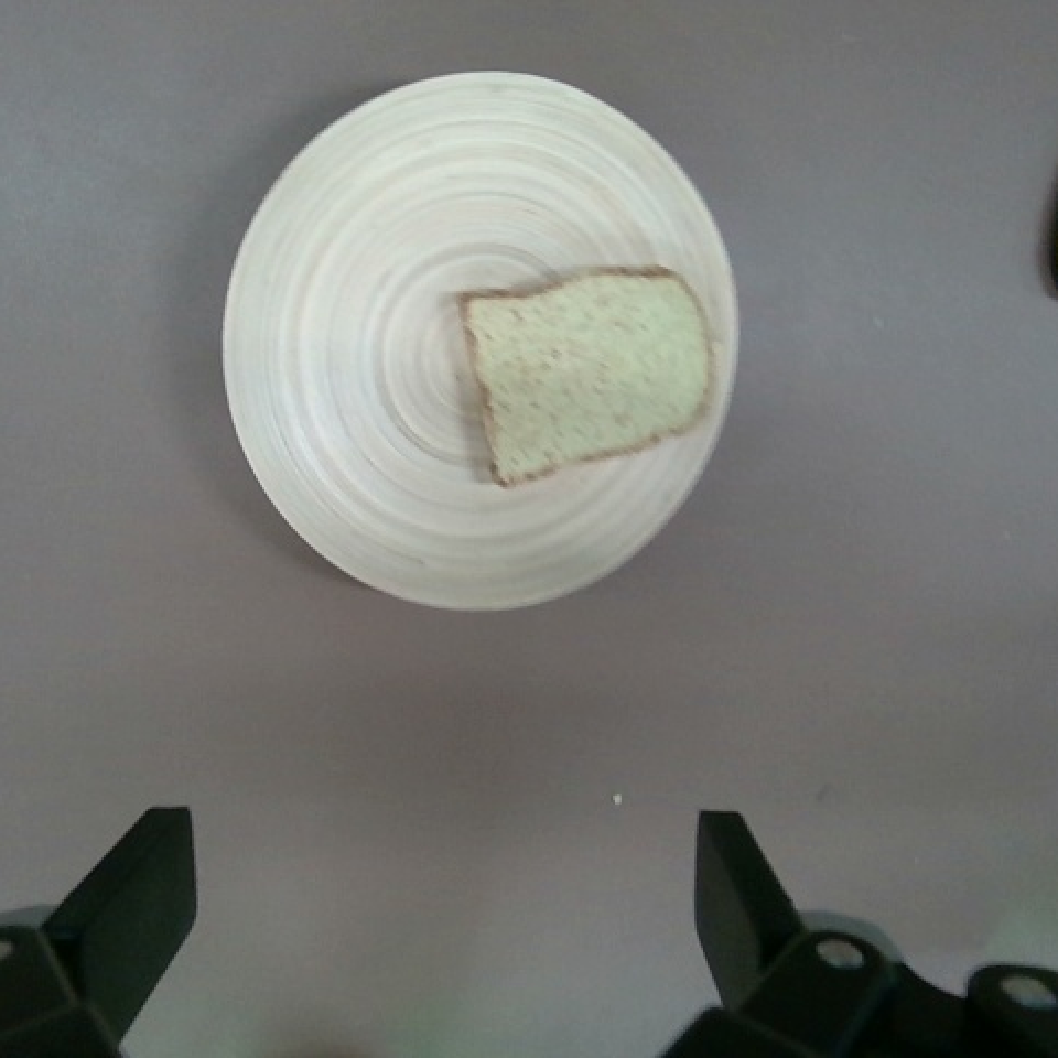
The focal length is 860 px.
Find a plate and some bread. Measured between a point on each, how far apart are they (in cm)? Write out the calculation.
Plate: pixel (463, 181), depth: about 47.9 cm
Bread: pixel (591, 362), depth: about 51.0 cm
Offset in the image plane: about 12.1 cm
Depth offset = 51.0 - 47.9 = 3.1 cm
Straight-line distance = sqrt(offset in the image plane^2 + depth offset^2) = sqrt(12.1^2 + 3.1^2) = 12.5 cm
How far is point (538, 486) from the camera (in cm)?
54.2
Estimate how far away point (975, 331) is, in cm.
61.7
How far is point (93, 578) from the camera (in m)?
0.505
